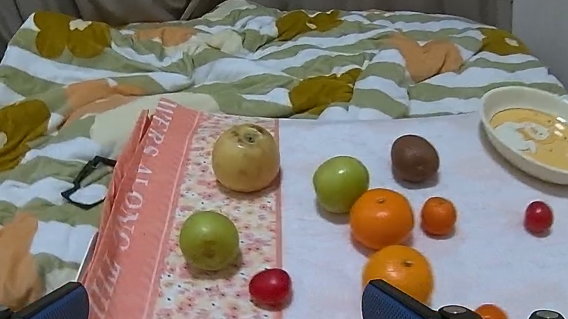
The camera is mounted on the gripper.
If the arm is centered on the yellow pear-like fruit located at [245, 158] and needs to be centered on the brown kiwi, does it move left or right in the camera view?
right

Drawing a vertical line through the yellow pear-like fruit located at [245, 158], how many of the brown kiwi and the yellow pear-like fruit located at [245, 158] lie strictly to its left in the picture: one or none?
none

